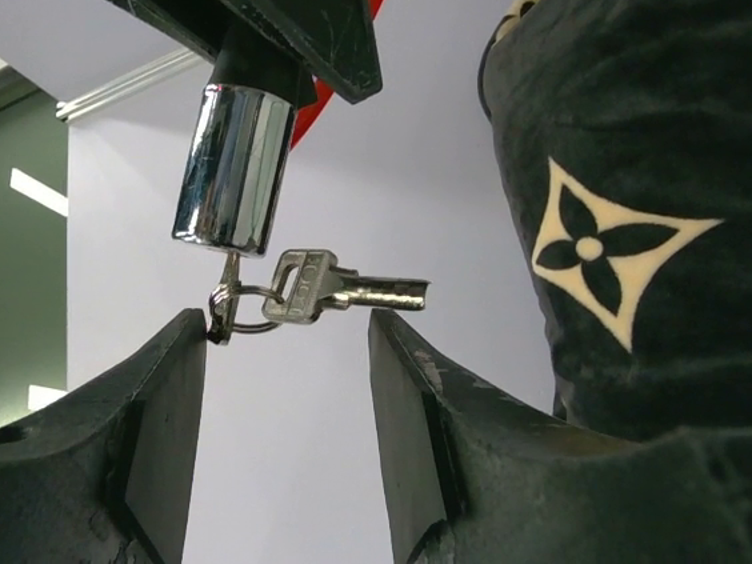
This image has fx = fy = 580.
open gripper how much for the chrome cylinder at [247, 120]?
23 millimetres
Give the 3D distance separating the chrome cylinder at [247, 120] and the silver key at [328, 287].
44 millimetres
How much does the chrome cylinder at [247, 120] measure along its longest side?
40 millimetres
